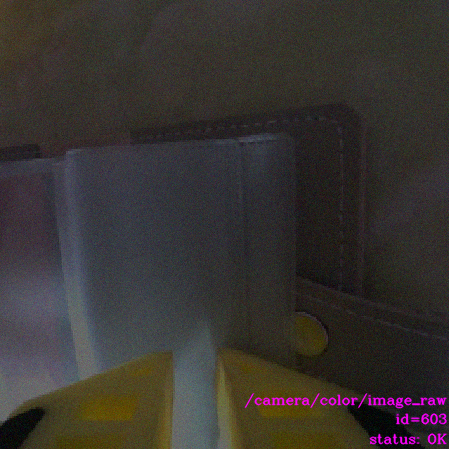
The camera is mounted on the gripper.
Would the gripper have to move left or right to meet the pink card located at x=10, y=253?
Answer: left
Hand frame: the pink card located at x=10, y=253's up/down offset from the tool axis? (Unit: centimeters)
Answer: 0.6 cm up
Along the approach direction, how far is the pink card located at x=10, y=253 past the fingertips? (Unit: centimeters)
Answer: 4.8 cm
